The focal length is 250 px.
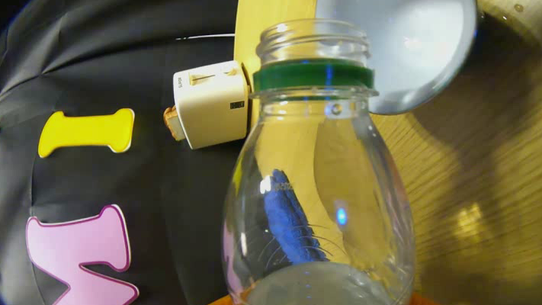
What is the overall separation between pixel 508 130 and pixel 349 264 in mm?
94

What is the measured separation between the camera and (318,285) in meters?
0.056

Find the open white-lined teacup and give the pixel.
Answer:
(400, 17)

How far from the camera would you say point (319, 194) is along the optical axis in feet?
0.192

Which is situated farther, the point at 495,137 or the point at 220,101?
the point at 220,101

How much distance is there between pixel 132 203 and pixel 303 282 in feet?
1.820

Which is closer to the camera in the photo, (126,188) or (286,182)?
(286,182)

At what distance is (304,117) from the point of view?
6.5cm

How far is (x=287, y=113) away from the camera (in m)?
0.067

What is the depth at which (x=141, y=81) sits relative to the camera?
0.556 m

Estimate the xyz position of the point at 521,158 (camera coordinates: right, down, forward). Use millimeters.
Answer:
(104, 0, 62)

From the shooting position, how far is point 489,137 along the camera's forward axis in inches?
3.05

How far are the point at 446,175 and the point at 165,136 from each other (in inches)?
22.95

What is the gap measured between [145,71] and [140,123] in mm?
162

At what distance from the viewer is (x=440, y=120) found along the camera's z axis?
105 millimetres

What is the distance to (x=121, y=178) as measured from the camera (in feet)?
1.640

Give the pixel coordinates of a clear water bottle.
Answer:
(317, 200)

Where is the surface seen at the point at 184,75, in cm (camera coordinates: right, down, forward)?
(-17.0, -16.4, 42.2)
